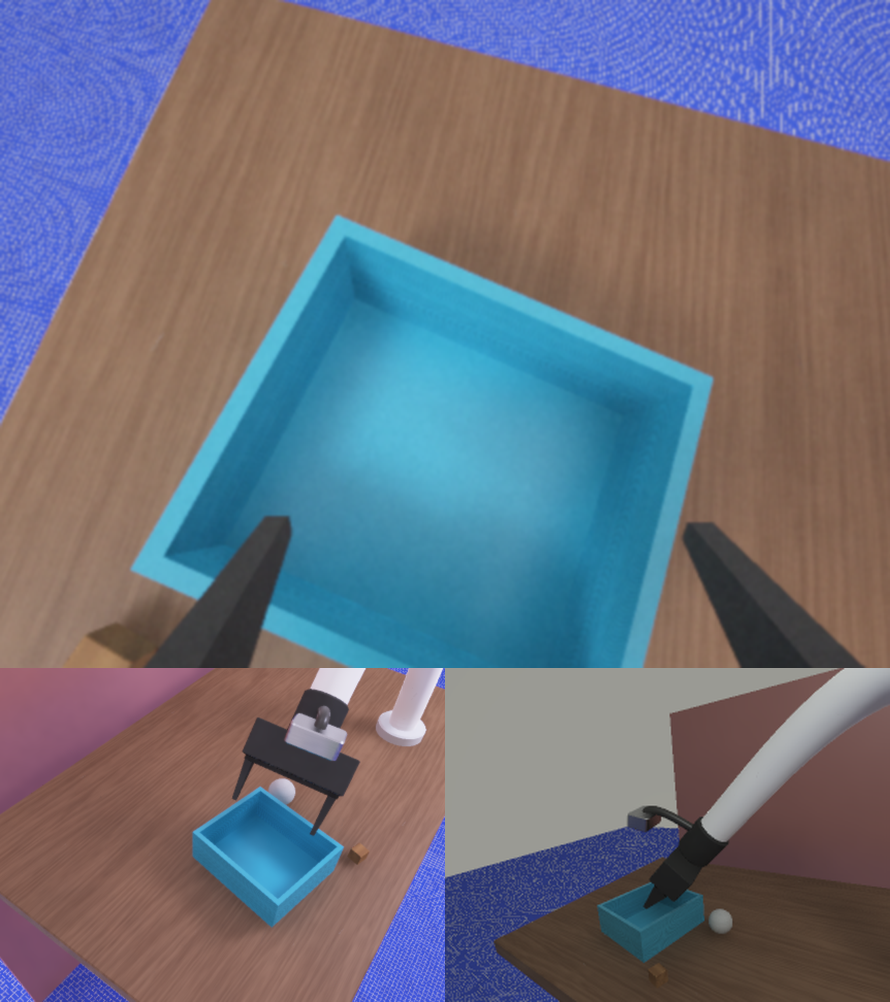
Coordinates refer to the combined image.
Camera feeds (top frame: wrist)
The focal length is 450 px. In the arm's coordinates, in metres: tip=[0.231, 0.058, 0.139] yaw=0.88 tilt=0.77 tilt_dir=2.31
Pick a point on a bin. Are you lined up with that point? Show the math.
Bin: at (450, 489)
Where the gripper would land, going straight down: (450, 521)
Error right in the image ≈ 0.000 m
Error up in the image ≈ 0.013 m
Image right, in the arm's axes = (cos(yaw), sin(yaw)) = (cos(0.88), sin(0.88)) = (0.637, 0.771)
Image up, in the arm's axes = (-sin(yaw), cos(yaw)) = (-0.771, 0.637)
Move = error right * image right + error up * image up = 0.000 * (0.637, 0.771) + 0.013 * (-0.771, 0.637) = (-0.010, 0.008) m
New position = tip + move = (0.231, 0.058) + (-0.010, 0.008) = (0.221, 0.066) m
Length of the move = sqrt((-0.010)^2 + 0.008^2) = 0.013 m
Lined up (within 0.02 m)? 0.013 < 0.02, so yes
